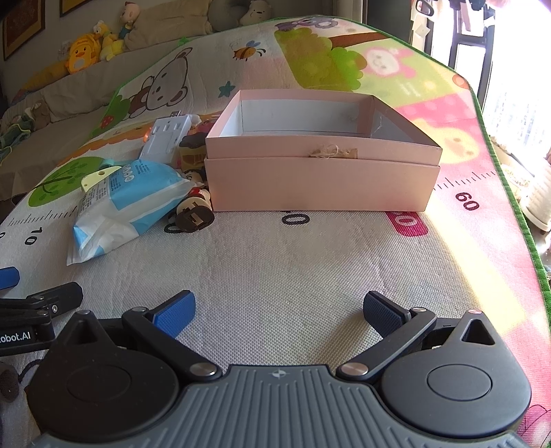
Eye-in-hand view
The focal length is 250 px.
closest between the point at (275, 222) and the point at (457, 140)	The point at (275, 222)
depth of the point at (417, 78)	14.8 in
the point at (235, 411) z distance from camera	1.7 in
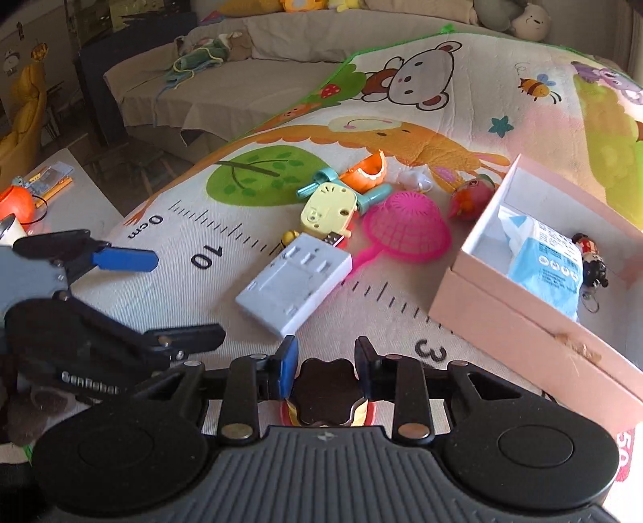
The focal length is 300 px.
closest between the point at (286, 377) and the point at (209, 187)	The point at (286, 377)
depth of the point at (243, 310)	8.6 in
the point at (289, 192) z distance from camera	12.3 in
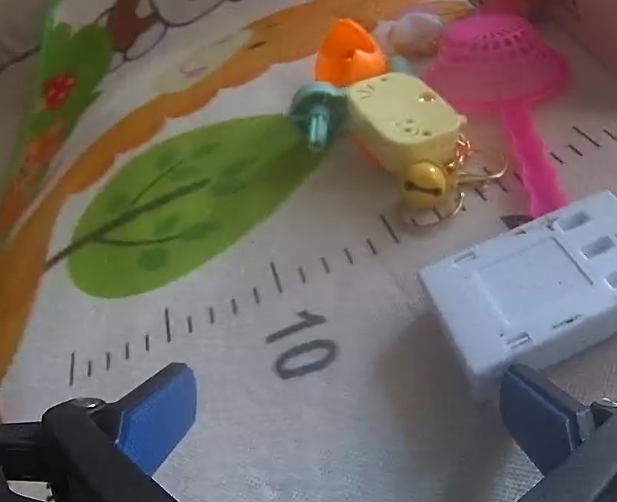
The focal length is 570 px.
closest between the point at (146, 65) and the point at (177, 354)	The point at (177, 354)
depth of the point at (445, 6)	14.9 in
the point at (189, 119) z distance from camera	14.6 in
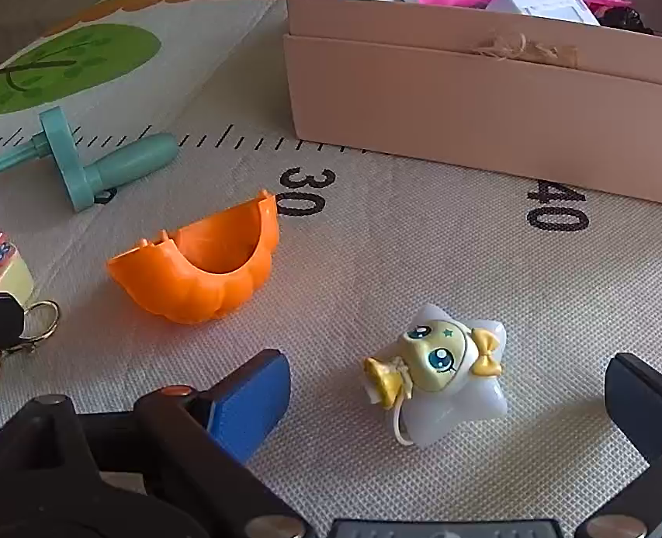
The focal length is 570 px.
closest between the point at (346, 345) and the point at (382, 118)	The point at (346, 345)
depth of the point at (552, 408)	5.8 in
the point at (539, 154) z distance from camera	8.2 in
